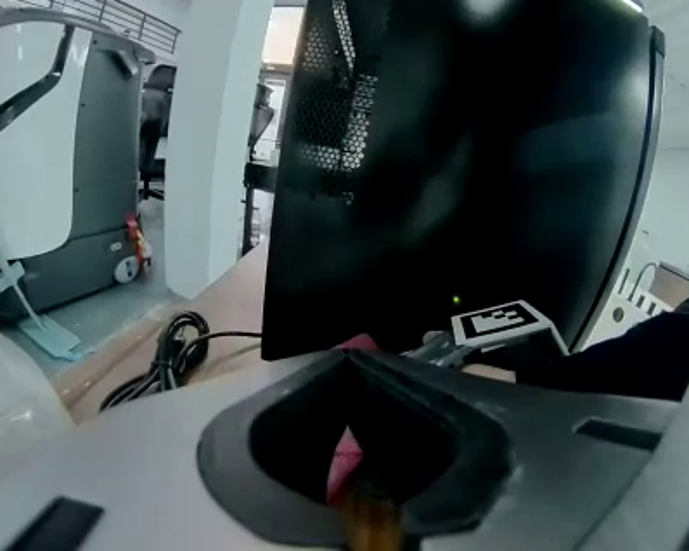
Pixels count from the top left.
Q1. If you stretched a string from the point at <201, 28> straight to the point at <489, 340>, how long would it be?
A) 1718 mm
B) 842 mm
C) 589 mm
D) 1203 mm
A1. D)

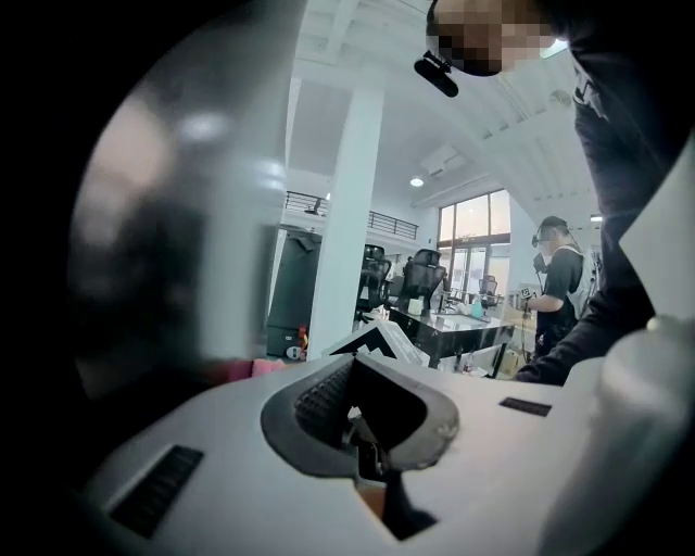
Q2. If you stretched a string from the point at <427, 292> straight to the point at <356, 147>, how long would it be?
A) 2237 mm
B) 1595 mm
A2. B)

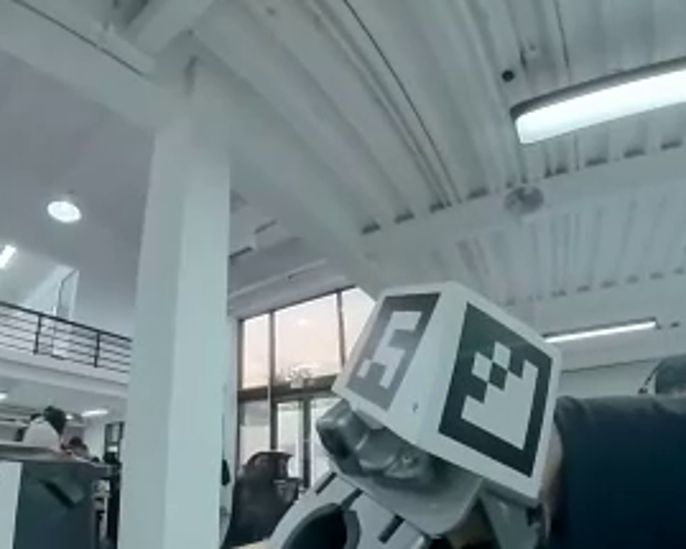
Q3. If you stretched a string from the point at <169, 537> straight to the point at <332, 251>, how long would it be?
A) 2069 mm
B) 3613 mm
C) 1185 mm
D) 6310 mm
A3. A)

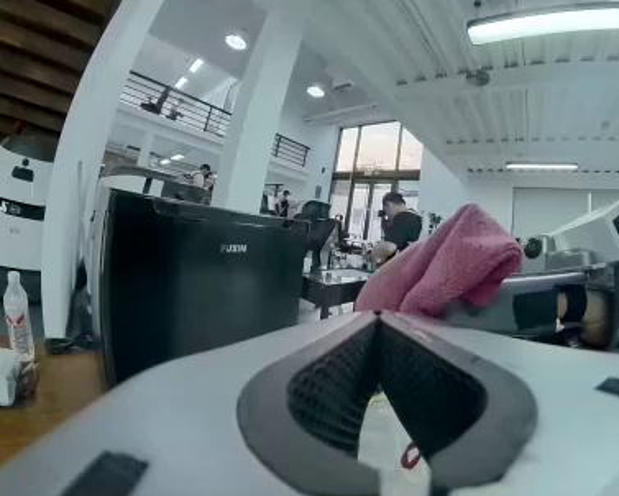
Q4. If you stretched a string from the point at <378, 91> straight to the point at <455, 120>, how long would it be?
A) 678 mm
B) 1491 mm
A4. B)

